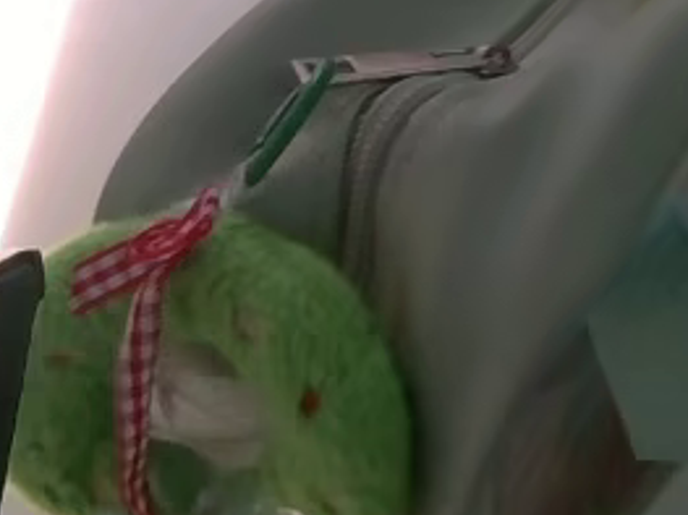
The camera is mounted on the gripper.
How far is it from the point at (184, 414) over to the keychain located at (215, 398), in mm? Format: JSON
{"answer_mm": 6}
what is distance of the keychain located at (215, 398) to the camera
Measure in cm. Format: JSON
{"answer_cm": 15.1}
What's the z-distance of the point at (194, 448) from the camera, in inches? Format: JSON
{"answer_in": 6.1}
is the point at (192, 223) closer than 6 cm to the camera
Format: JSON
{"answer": false}
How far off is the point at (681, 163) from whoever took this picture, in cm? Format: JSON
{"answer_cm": 15.6}
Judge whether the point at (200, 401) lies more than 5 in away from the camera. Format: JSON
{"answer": true}
